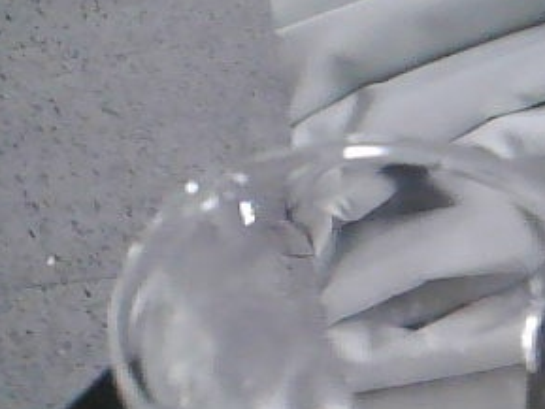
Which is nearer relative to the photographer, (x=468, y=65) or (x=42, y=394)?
(x=42, y=394)

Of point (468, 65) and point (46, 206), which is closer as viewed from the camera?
point (46, 206)

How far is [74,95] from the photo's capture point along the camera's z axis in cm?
41.4

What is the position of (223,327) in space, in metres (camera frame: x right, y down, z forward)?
(-0.005, 0.014, 0.108)

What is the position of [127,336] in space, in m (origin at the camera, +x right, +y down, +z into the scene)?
(-0.014, 0.013, 0.097)

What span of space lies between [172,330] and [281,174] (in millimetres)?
21

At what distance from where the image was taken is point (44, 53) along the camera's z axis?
40.2 cm

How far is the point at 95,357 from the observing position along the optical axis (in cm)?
40.0

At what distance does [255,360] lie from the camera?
0.375 ft

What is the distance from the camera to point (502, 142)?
1.648 feet

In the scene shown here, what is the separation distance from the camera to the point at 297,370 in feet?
0.389

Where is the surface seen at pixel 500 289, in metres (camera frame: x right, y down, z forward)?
(0.027, 0.010, 0.107)

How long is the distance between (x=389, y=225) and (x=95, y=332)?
0.311m

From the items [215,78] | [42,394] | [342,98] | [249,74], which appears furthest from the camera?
[342,98]

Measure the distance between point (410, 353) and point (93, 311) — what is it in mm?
299

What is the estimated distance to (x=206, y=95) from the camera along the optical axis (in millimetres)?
511

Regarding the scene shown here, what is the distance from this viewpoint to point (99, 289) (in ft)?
1.343

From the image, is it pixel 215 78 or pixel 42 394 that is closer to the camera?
pixel 42 394

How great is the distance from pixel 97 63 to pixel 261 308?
33.9cm

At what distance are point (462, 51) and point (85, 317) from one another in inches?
11.14

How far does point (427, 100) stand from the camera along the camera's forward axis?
1.788 feet

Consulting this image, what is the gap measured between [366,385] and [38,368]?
271 mm

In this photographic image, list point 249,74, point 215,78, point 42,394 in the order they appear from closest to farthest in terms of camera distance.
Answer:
point 42,394
point 215,78
point 249,74
